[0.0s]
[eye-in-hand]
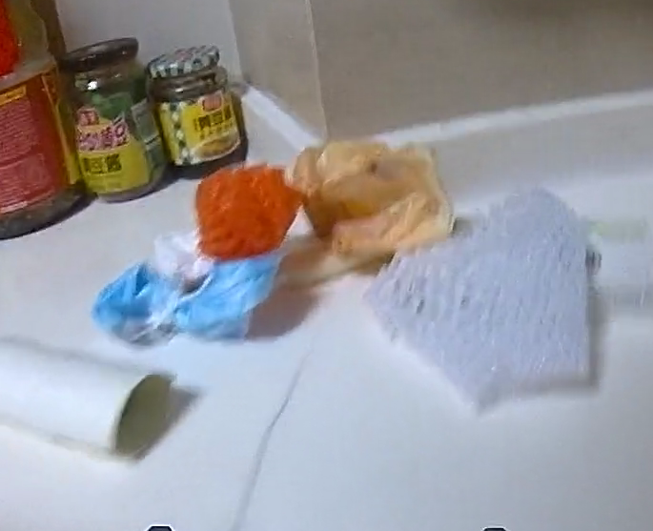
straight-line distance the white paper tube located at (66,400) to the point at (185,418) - 5.5 centimetres
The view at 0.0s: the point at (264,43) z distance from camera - 51.2 centimetres
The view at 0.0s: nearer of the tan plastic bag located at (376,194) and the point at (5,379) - the point at (5,379)
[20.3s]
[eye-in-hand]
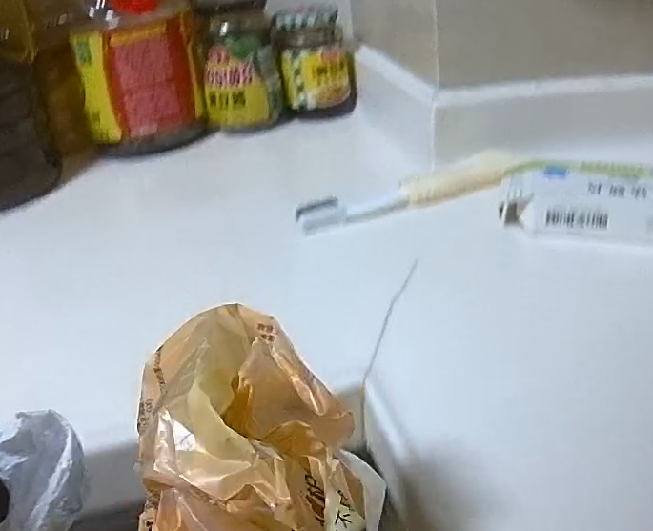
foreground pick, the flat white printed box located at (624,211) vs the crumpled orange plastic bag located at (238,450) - the crumpled orange plastic bag
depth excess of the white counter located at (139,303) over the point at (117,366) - 5.2 centimetres
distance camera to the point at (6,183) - 55.0 centimetres
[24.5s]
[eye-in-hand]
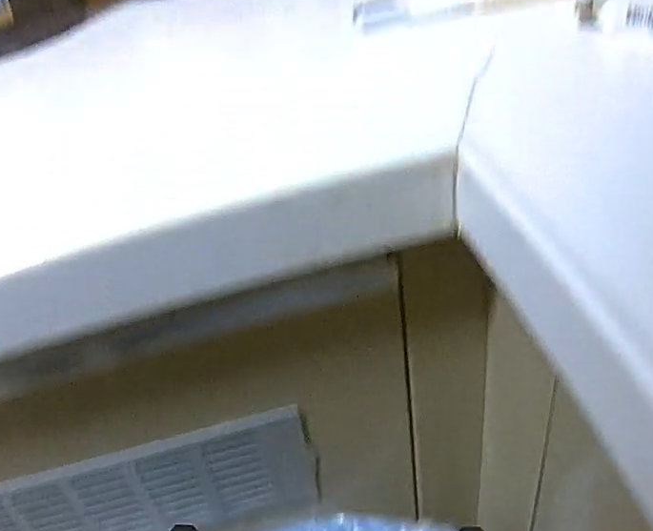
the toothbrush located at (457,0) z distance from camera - 42.8 centimetres
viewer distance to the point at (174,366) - 32.6 centimetres
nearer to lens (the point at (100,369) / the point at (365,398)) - the point at (100,369)
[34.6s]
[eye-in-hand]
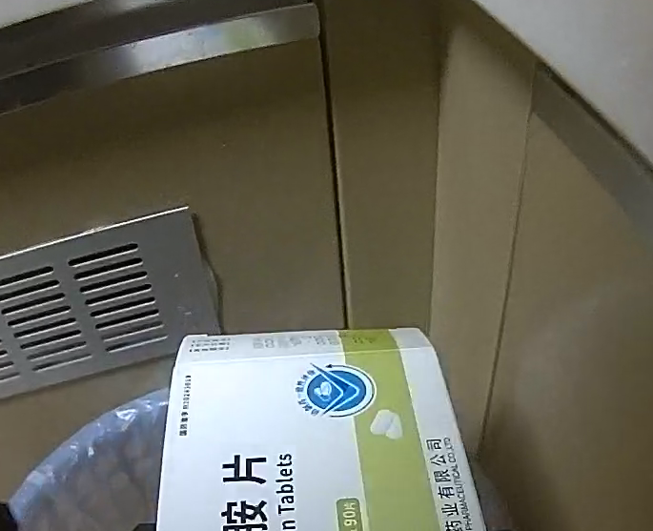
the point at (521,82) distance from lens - 20.4 centimetres
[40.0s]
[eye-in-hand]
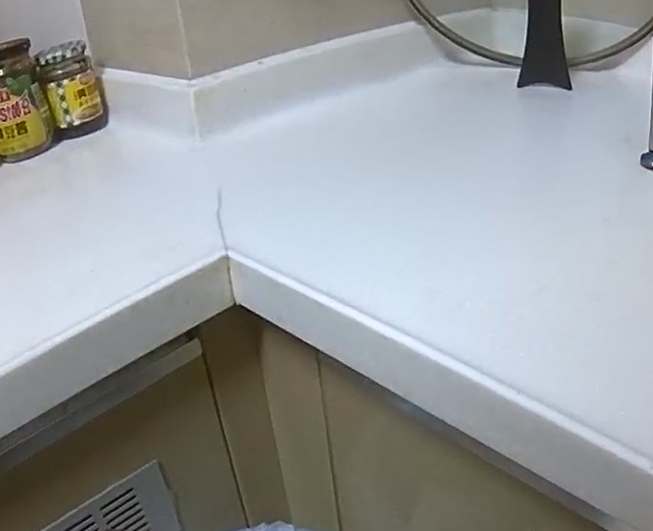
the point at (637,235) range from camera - 43.8 centimetres
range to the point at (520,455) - 32.2 centimetres
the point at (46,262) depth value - 48.9 centimetres
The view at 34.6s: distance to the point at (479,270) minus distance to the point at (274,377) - 11.6 centimetres
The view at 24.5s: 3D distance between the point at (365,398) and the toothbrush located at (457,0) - 25.4 centimetres
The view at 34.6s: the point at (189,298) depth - 31.2 centimetres
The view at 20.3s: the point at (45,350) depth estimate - 36.7 centimetres
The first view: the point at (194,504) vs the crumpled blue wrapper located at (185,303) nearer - the point at (194,504)
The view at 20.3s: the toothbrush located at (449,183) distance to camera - 48.2 centimetres
